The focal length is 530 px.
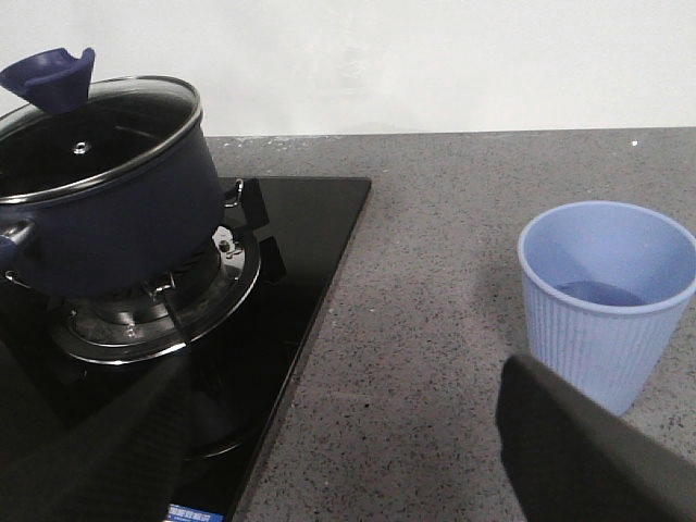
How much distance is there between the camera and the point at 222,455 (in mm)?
325

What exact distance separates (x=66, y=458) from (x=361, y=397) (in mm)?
286

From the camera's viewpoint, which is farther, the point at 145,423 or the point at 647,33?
the point at 647,33

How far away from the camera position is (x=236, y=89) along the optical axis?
2.061 feet

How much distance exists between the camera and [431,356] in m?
0.365

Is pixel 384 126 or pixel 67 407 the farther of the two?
pixel 384 126

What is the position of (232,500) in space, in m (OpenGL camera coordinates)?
(-0.063, -0.140, -0.300)

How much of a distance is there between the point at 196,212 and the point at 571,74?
15.13 inches

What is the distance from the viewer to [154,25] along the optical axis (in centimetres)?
60.0

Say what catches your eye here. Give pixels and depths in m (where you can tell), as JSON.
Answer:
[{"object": "glass lid", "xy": [102, 131]}, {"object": "grey speckled counter", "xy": [424, 326], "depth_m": 0.386}, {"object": "pot", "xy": [109, 219], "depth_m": 0.327}, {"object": "pale blue ribbed cup", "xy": [608, 299]}, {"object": "blue knob", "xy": [49, 77], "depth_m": 0.326}]

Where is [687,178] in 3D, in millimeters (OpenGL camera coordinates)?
(297, 60, -467)

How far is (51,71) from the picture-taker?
35.1cm

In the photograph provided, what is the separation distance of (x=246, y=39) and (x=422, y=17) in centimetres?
19.2

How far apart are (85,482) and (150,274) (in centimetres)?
30.5

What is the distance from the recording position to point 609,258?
303mm

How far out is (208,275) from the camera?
429mm

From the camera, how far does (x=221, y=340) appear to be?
398mm

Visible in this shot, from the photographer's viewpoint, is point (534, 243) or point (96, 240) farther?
point (96, 240)
